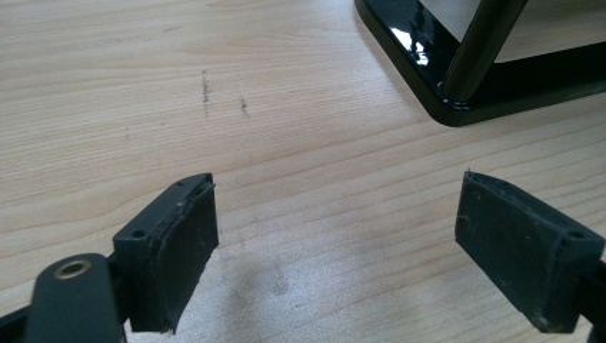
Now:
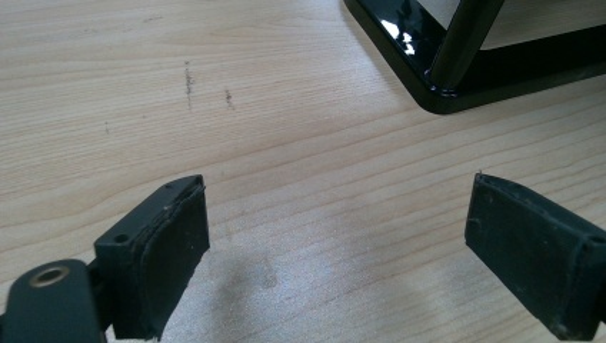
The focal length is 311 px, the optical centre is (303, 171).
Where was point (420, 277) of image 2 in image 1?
[430, 289]
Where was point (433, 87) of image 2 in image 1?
[446, 100]
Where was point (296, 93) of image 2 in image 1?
[310, 103]
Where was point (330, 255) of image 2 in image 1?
[341, 264]
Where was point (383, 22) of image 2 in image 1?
[396, 33]
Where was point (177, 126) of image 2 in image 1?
[194, 133]
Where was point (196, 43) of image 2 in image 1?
[213, 52]
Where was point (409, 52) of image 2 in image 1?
[422, 62]
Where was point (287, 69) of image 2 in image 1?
[302, 79]
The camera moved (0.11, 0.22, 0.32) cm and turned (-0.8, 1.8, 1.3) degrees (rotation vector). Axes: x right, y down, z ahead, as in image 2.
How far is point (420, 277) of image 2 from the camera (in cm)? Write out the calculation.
Same point in image 1: (430, 289)
Lens distortion: small
Without the rotation = (430, 289) rotated by (0.8, -1.8, -1.3) degrees = (421, 280)
Parallax in y = 280 − 277 = 3 px, too small to triangulate
Depth by eye ≈ 11.8 cm
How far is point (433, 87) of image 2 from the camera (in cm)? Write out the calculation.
Same point in image 1: (446, 100)
Lens distortion: small
Without the rotation = (446, 100) rotated by (0.8, -1.8, -1.3) degrees = (433, 93)
Parallax in y = 93 − 87 = 6 px, too small to triangulate
Depth by eye ≈ 15.9 cm
